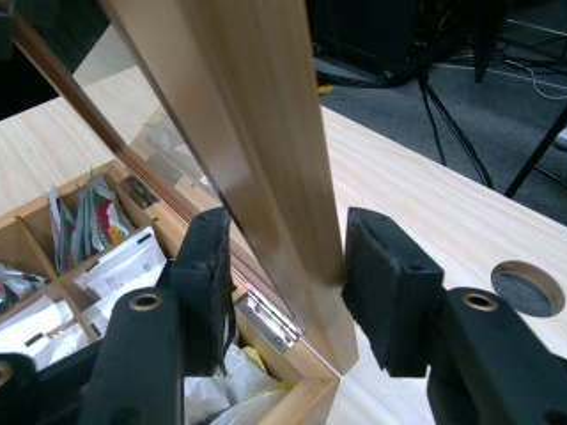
Input: Verify: the surface at (449, 43) has smaller depth from the camera than the hinge at (270, 321). True or false?
Output: False
Input: Say the depth of the surface at (328, 55).
Output: 1.748m
Input: how about the surface at (541, 185), is it farther than 1.6m from the camera
True or false?
Output: False
Input: Tell me whether the surface at (240, 356) is closer to the camera than the surface at (29, 130). True or false?
Output: True
Input: what is distance of the surface at (546, 39) to the camera
Output: 1.908m
Input: Distance of the hinge at (270, 321) relative to the surface at (29, 130)?
Output: 0.419m
Input: What's the camera depth reading for the surface at (303, 236)?
Output: 0.080m
